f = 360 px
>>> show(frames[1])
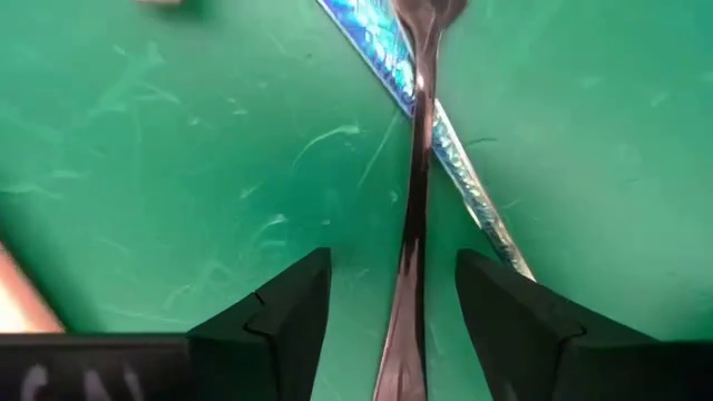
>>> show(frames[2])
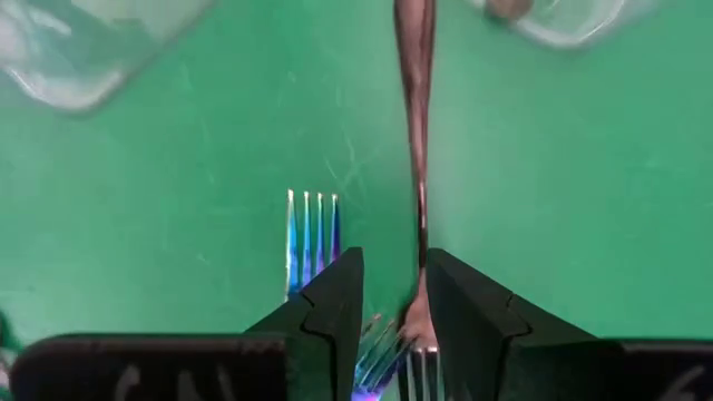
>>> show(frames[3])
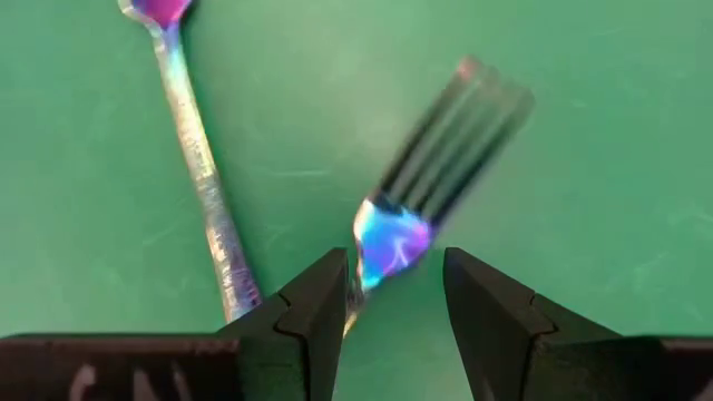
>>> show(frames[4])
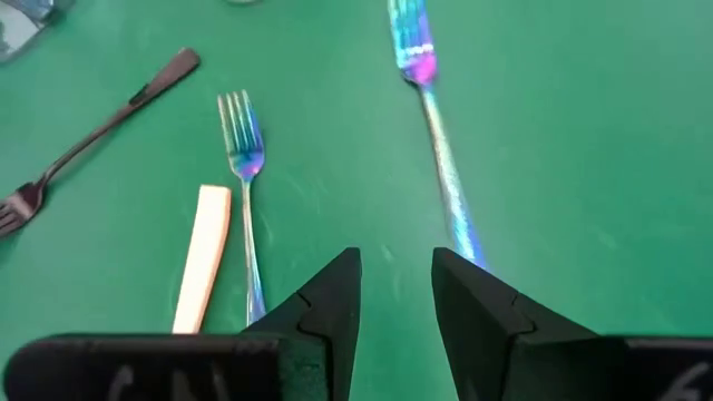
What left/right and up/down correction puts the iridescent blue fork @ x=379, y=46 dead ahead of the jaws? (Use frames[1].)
Left 0.5 centimeters, up 6.1 centimeters.

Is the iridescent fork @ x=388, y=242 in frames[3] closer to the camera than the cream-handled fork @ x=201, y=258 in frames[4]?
Yes.

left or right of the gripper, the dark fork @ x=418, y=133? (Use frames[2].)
Right.

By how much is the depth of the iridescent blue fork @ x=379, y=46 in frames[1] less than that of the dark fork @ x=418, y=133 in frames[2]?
7.9 centimeters.

